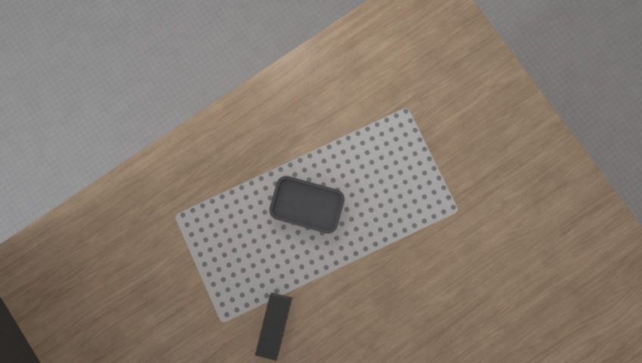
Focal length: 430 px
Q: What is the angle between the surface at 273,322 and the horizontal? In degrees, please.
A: Roughly 0°.
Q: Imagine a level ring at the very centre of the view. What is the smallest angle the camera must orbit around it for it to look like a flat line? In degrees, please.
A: Roughly 85°.
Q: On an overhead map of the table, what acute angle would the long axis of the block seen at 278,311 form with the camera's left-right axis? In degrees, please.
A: Roughly 76°.
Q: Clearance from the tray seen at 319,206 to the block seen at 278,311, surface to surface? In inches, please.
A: Roughly 5.4 in.
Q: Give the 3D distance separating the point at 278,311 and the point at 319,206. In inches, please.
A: Roughly 8.3 in.
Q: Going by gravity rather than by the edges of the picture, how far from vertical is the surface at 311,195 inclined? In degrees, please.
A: Roughly 90°.
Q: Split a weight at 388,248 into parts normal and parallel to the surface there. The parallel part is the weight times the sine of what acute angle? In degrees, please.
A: Roughly 1°.
